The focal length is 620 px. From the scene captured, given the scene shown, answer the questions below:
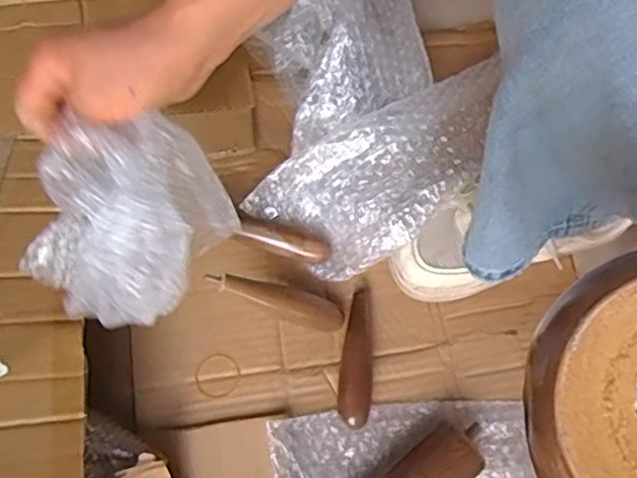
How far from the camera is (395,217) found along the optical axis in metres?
0.542

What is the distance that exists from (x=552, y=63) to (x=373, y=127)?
341 millimetres

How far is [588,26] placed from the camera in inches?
7.60

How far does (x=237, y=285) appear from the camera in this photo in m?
0.521

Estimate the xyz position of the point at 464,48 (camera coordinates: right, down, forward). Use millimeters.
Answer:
(161, -210, 683)

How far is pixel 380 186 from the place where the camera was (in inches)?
21.64

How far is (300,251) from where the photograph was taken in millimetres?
564

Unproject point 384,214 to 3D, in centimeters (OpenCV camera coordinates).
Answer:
(5.9, -2.1, 54.6)

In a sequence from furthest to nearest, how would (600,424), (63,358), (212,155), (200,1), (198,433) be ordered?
1. (212,155)
2. (198,433)
3. (63,358)
4. (200,1)
5. (600,424)

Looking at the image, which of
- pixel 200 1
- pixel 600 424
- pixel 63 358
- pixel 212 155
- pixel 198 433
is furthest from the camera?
pixel 212 155

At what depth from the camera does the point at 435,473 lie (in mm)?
488

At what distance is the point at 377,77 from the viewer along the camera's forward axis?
0.567 m

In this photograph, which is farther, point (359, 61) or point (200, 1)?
point (359, 61)

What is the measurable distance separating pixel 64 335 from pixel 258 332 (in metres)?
0.170

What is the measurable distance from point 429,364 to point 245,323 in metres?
0.174

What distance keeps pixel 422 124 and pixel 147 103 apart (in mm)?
273

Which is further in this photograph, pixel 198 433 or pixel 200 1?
pixel 198 433

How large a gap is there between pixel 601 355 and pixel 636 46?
0.112 meters

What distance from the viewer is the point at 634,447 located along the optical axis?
116 mm

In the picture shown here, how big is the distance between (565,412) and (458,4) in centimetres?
65.3

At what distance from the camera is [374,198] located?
55.0 centimetres

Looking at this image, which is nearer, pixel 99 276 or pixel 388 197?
pixel 99 276

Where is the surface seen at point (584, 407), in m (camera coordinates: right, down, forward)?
(0.052, 0.033, 0.120)
